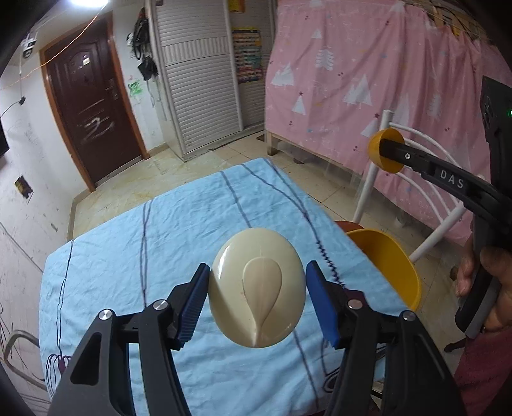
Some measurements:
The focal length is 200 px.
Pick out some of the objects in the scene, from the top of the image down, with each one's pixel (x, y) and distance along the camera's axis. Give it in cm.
- light blue tablecloth: [161, 242]; 27.5 cm
- yellow plastic bucket: [385, 253]; 39.8 cm

